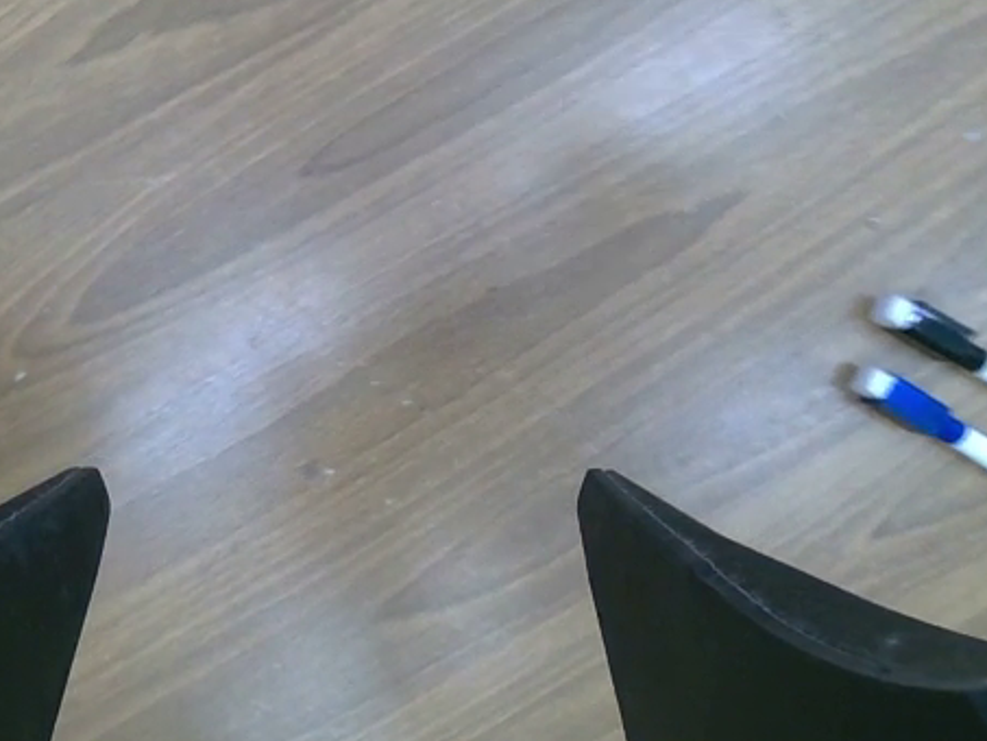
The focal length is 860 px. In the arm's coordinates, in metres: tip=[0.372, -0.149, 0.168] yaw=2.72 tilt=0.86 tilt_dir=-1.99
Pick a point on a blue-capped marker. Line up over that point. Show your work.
Blue-capped marker: pixel (900, 399)
Where the gripper would land: (359, 430)
Offset right in the picture ≈ 0.184 m
Offset up in the picture ≈ 0.010 m
Picture right, in the arm's axes = (cos(yaw), sin(yaw)) = (cos(2.72), sin(2.72)) = (-0.912, 0.409)
Picture up, in the arm's axes = (-sin(yaw), cos(yaw)) = (-0.409, -0.912)
Move = offset right × picture right + offset up × picture up = 0.184 × (-0.912, 0.409) + 0.010 × (-0.409, -0.912) = (-0.172, 0.066) m
Target = tip + move = (0.372, -0.149) + (-0.172, 0.066) = (0.200, -0.083) m
Length of the move = √((-0.172)² + 0.066²) = 0.184 m
Lined up to begin with (within 0.02 m)? 0.184 ≥ 0.02, so no
